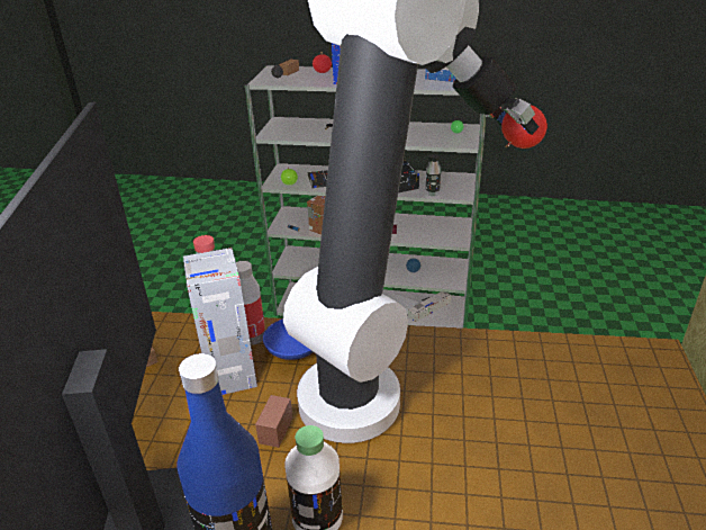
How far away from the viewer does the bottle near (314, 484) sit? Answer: roughly 65.5cm
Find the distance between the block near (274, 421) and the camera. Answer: roughly 80.9cm
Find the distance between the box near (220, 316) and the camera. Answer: roughly 83.2cm
